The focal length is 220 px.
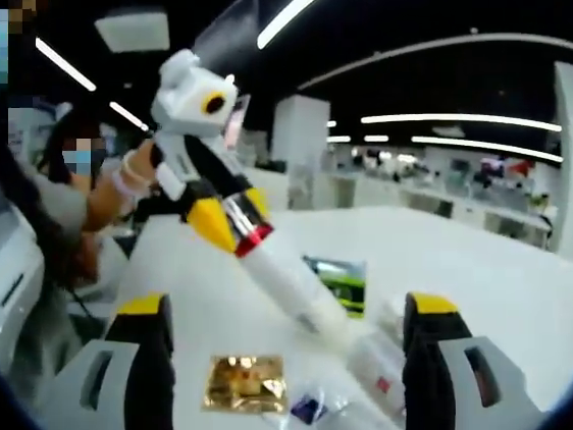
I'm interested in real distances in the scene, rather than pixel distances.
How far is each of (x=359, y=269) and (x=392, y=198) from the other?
2.689 metres

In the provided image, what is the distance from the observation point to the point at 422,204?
2418 millimetres

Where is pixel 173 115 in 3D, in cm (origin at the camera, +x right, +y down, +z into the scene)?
(-10.4, -8.9, 16.4)

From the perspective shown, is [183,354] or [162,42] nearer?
[183,354]

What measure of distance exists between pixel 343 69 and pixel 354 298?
405.4 cm

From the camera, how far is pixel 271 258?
18.5 centimetres

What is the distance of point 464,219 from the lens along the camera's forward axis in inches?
66.61

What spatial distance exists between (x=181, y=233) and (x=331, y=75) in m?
4.293

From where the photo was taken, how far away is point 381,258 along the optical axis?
417mm

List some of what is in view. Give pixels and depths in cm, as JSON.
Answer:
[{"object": "gold sachet", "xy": [244, 382], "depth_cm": 14.1}, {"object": "red-banded white bottle", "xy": [281, 270], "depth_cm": 18.6}]

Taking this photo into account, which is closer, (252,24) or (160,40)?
(252,24)

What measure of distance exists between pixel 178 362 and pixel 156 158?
0.642ft

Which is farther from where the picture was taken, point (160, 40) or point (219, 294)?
point (160, 40)

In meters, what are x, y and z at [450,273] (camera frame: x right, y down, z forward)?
(0.327, 0.124, 0.333)

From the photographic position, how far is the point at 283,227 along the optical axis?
1.924 ft

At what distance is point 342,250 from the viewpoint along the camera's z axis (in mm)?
452

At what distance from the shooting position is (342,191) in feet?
11.025

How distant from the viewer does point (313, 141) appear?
15.269 feet
